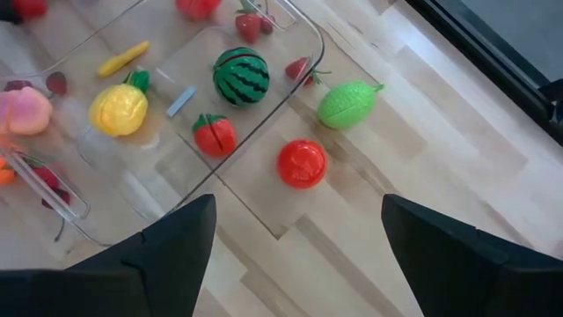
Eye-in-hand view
Panning which way, left or right, would be sensible if you want the red strawberry at (63, 194) centred in the shot?
Left.
With y growing downward, would a filter keeping objects whose y is smaller than the y of the striped watermelon at (241, 76) keep the red strawberry at (63, 194)?
No.
Would a line sliding down from the top of the photo reach the red ball at (302, 158) before the green fruit at (347, 106)?
No.
Suppose a half-photo thumbnail must exclude the red strawberry at (63, 194). Which half, left or right, should it show?
Right.
Viewing this photo on a small screen that starts at the top and scrolls down, which of the striped watermelon at (241, 76) or the red strawberry at (63, 194) comes into view last?
The red strawberry.
Which way, right or left, should the view swing so the shot moves off the green fruit at (347, 106) and onto the striped watermelon at (241, 76)?
Left.
